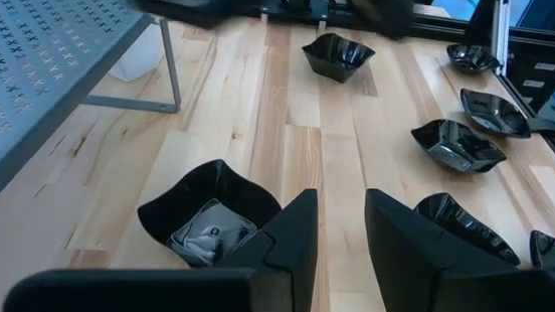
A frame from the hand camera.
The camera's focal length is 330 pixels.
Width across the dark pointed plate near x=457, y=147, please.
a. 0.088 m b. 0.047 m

a.

